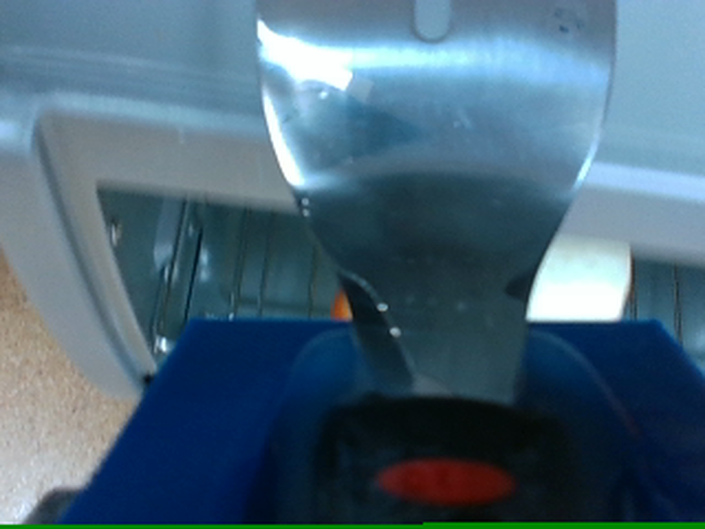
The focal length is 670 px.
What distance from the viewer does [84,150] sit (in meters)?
0.154

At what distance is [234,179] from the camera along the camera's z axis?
0.523 feet

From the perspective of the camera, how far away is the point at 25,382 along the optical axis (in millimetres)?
357

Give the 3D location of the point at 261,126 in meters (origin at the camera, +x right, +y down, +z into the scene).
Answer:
(-0.022, -0.030, 0.147)

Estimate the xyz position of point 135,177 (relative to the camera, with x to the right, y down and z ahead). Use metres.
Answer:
(-0.054, -0.020, 0.160)

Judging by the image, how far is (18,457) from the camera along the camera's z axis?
34.5cm

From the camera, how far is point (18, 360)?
0.360 meters

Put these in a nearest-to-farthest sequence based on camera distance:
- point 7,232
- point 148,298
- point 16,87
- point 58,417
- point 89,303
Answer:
point 16,87 → point 7,232 → point 89,303 → point 148,298 → point 58,417

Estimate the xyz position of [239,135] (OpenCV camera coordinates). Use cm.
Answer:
(-2.8, -2.8, 14.9)

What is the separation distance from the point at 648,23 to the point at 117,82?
12.6 cm

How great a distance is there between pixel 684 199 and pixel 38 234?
6.20 inches

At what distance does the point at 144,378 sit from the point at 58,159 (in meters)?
0.138

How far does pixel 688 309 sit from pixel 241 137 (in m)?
0.262

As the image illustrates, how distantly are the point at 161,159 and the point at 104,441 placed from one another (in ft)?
0.803

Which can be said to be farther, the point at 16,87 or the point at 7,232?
the point at 7,232

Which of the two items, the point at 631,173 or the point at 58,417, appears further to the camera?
the point at 58,417

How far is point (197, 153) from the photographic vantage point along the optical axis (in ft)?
0.502

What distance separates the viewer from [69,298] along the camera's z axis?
0.645 feet

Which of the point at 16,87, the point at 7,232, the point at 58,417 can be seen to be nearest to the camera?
the point at 16,87

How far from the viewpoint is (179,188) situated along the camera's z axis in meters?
0.163

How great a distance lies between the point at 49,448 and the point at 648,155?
0.320 m

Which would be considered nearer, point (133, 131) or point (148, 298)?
point (133, 131)

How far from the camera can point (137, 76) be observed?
148 mm
